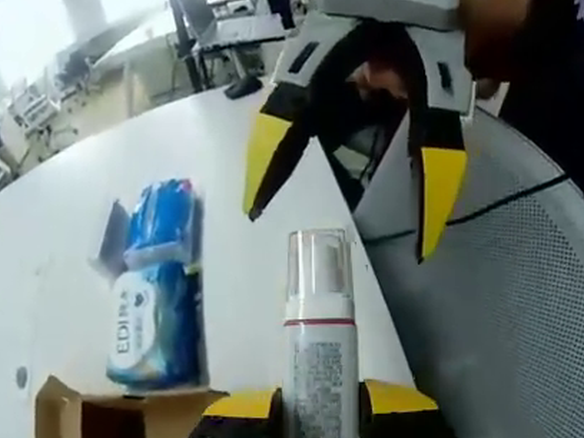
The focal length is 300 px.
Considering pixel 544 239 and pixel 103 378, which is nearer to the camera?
pixel 544 239

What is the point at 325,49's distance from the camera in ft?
0.46

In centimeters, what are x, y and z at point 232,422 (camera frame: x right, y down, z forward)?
(-1.9, 6.0, 7.4)

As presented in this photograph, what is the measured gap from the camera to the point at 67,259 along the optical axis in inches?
17.56

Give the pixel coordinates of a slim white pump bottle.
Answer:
[318, 377]

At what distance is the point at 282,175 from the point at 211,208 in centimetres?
34.6

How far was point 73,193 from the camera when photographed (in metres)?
0.57

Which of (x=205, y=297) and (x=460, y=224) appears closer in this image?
(x=460, y=224)

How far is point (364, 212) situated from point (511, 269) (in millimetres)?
219

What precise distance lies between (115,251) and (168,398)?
0.26 meters

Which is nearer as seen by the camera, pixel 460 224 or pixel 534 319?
pixel 534 319

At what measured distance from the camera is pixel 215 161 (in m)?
0.55

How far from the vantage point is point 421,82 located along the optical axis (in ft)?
0.41

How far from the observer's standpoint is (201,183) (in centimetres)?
50.9

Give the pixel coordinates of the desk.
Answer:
[42,279]

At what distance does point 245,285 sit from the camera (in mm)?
370

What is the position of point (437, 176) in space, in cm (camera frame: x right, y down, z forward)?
(5.8, -1.8, 11.2)

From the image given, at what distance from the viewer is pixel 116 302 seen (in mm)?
298

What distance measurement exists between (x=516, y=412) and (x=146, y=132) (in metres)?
0.85

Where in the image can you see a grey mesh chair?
(514, 322)
